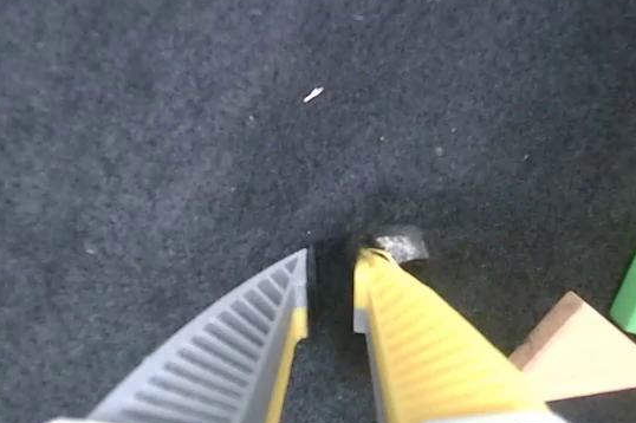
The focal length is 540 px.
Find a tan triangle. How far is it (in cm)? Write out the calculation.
Location: (583, 352)
Endpoints: (566, 398), (622, 332)
Apparent size = √((622 - 566)² + (398 - 332)²) = 87 px
True size ≈ 2.1 cm
Depth = focal length × true size / apparent size = 540 × 2.1 / 87 = 13.0 cm
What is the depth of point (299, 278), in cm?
11.2
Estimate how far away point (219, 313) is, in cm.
10.3
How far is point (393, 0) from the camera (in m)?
0.11
